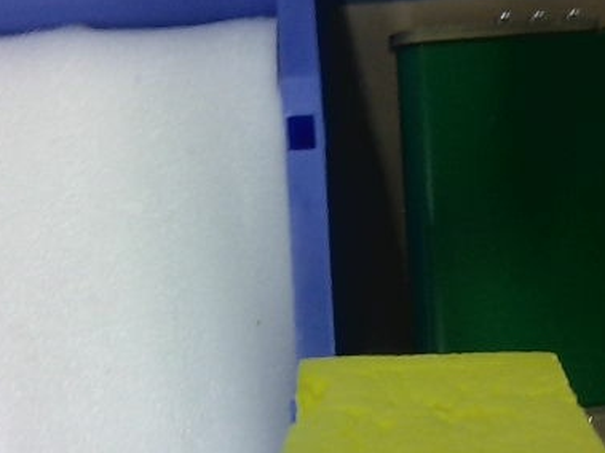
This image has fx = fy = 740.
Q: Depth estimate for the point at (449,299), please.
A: about 29.7 centimeters
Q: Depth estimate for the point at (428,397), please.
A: about 14.5 centimeters
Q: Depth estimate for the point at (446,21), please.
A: about 35.0 centimeters
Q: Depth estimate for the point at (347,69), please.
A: about 35.2 centimeters
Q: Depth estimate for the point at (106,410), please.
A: about 34.8 centimeters
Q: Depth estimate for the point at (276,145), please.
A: about 34.1 centimeters
